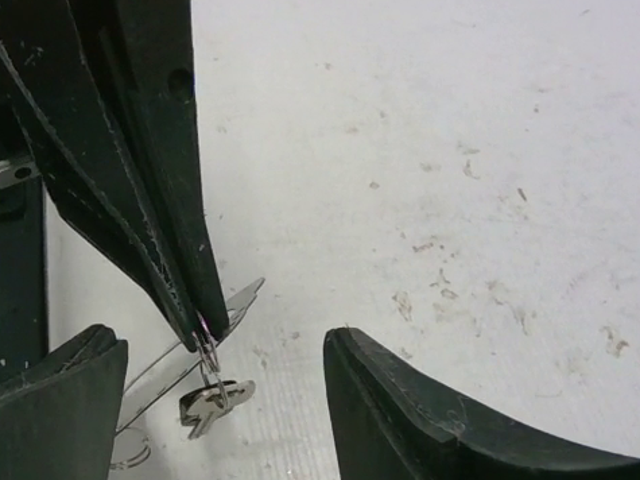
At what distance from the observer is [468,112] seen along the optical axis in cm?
50.7

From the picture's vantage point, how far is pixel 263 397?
339 millimetres

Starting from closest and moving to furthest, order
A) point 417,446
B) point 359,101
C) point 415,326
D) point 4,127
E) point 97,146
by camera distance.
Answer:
1. point 417,446
2. point 97,146
3. point 4,127
4. point 415,326
5. point 359,101

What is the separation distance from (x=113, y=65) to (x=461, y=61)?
0.44 meters

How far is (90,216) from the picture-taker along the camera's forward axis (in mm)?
193

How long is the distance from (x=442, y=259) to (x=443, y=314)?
0.141ft

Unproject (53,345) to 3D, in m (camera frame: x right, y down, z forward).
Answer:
(-0.164, 0.065, 0.339)

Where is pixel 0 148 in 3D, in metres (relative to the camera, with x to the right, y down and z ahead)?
(-0.111, -0.032, 0.191)

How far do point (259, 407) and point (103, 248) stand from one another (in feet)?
0.56

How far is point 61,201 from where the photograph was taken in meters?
0.20

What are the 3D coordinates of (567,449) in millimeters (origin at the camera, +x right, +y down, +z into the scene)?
(31, 27, 78)

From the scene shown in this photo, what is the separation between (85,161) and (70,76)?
23 mm

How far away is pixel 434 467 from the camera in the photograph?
0.07m

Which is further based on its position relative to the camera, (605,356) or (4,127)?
(605,356)

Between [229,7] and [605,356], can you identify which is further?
[229,7]

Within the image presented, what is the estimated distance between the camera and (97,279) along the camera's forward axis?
37.0 centimetres

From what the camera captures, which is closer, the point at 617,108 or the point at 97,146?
the point at 97,146

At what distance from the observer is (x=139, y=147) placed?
0.16m

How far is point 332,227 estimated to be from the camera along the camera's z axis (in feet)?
1.38

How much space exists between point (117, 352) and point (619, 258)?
0.39 m

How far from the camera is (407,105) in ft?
1.65

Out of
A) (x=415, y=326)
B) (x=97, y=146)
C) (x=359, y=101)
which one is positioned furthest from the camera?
(x=359, y=101)

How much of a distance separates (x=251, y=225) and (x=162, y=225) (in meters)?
0.24
